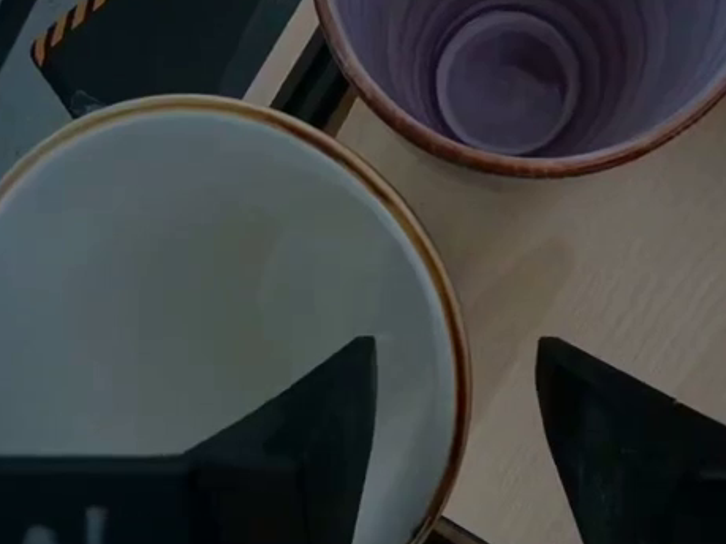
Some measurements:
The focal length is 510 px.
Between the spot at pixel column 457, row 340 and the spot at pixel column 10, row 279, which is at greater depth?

The spot at pixel column 10, row 279 is farther.

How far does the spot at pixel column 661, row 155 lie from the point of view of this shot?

Maybe 17.3 cm.

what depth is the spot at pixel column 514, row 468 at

Its depth is about 19.2 cm.

